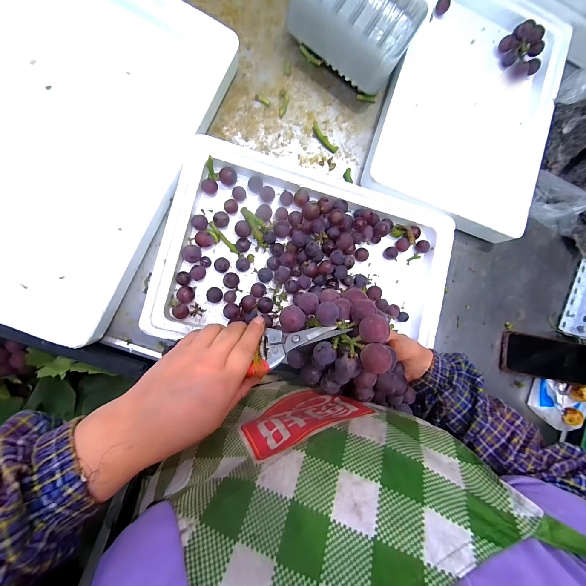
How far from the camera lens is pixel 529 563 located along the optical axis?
16.7 centimetres

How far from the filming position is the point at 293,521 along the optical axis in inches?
7.03

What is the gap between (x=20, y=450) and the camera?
17.2 cm

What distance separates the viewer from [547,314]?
53.2 cm

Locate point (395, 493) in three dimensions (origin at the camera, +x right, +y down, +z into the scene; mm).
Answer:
(73, 142, 189)

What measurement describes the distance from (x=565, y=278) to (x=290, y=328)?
0.622m

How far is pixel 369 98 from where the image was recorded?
48.2cm

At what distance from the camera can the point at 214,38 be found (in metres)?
0.399

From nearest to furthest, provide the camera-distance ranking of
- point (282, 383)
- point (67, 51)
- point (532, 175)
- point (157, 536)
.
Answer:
point (157, 536), point (282, 383), point (67, 51), point (532, 175)

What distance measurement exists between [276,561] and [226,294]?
308 mm

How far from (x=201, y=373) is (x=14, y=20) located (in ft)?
1.829

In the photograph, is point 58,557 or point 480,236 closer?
point 58,557

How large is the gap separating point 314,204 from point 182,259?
218 millimetres

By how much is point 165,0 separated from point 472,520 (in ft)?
2.303

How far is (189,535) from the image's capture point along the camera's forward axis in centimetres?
16.6

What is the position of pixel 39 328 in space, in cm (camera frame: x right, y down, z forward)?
(-33.6, 4.7, 35.4)

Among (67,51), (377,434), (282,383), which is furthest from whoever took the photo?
(67,51)

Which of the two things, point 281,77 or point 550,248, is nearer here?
point 281,77

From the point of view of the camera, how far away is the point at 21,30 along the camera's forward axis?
1.210 ft

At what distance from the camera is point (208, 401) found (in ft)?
0.712

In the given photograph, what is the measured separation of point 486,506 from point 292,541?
142 millimetres

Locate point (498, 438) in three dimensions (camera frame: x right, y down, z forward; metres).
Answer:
(0.245, 0.174, 0.319)

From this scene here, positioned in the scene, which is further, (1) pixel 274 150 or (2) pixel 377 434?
(1) pixel 274 150
